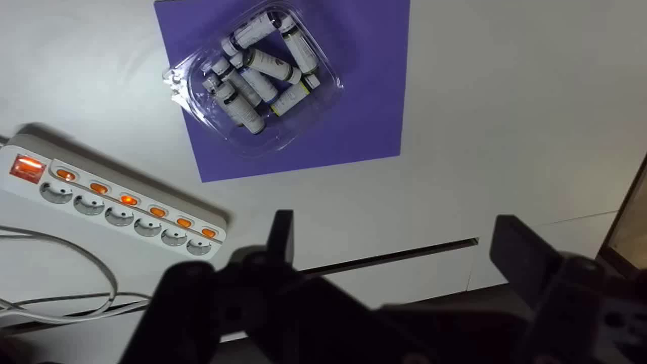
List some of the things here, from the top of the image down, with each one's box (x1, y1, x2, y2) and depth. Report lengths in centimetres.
1. purple sheet: [155, 0, 409, 182], 51.7 cm
2. clear plastic container: [163, 1, 343, 157], 48.9 cm
3. small white labeled vial: [221, 12, 281, 57], 43.3 cm
4. small white labeled vial: [279, 15, 318, 75], 46.7 cm
5. small white labeled vial: [244, 48, 302, 84], 44.9 cm
6. small white labeled vial: [229, 53, 279, 104], 47.7 cm
7. small white labeled vial: [212, 58, 261, 107], 46.1 cm
8. small white labeled vial: [202, 74, 243, 126], 46.9 cm
9. small white labeled vial: [270, 75, 320, 117], 49.7 cm
10. small white labeled vial: [215, 81, 265, 134], 48.7 cm
11. white power strip: [0, 135, 226, 260], 49.5 cm

